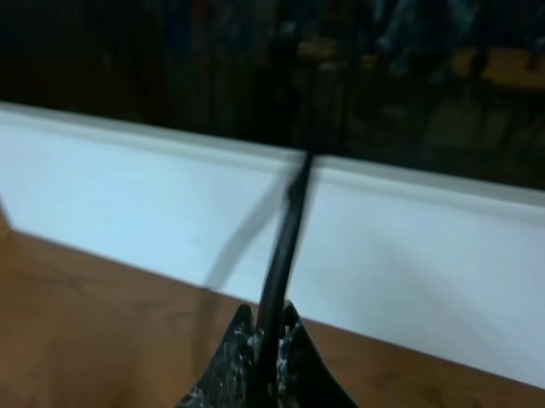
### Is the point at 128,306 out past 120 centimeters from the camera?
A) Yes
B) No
B) No

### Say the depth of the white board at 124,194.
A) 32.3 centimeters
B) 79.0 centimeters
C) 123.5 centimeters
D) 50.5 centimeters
B) 79.0 centimeters

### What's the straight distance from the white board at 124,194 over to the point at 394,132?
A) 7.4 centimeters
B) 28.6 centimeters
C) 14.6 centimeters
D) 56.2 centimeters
D) 56.2 centimeters

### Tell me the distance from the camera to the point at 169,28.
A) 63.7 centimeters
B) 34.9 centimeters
A) 63.7 centimeters

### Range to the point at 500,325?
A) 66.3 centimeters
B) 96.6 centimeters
A) 66.3 centimeters

